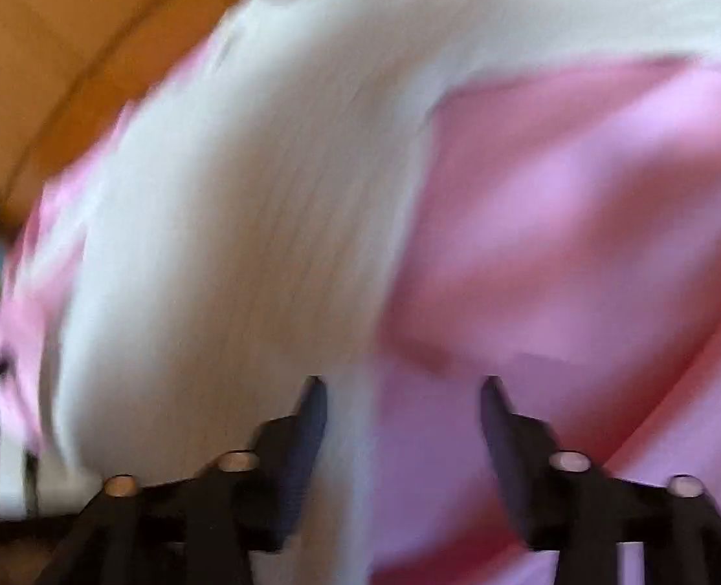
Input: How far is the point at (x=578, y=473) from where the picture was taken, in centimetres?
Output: 7.0 cm
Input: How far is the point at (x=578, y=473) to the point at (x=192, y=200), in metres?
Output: 0.282 m
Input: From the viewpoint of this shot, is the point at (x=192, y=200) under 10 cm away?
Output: no
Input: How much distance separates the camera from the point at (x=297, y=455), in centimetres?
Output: 9.0 cm
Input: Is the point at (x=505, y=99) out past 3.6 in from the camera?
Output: yes
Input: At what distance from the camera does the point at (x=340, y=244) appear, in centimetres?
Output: 19.1 cm
